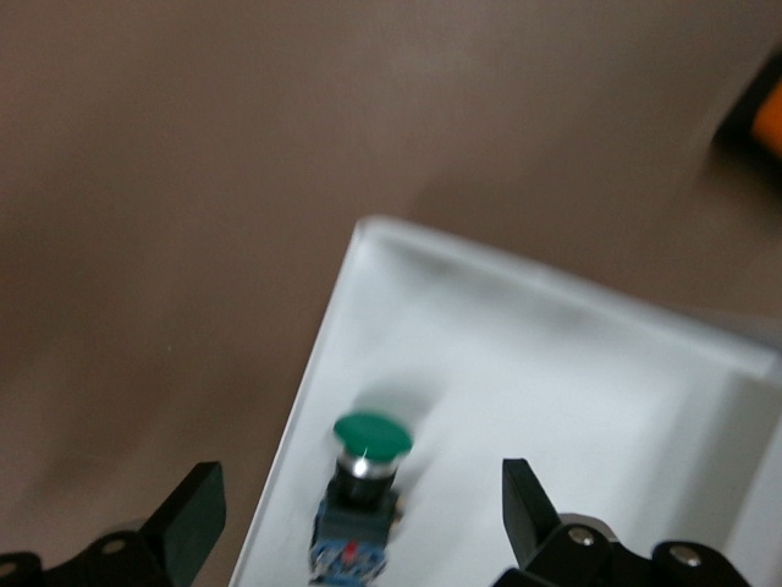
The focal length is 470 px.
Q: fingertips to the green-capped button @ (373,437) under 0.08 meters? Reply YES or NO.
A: NO
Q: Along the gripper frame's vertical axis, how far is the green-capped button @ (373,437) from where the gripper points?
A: down by 0.039 meters
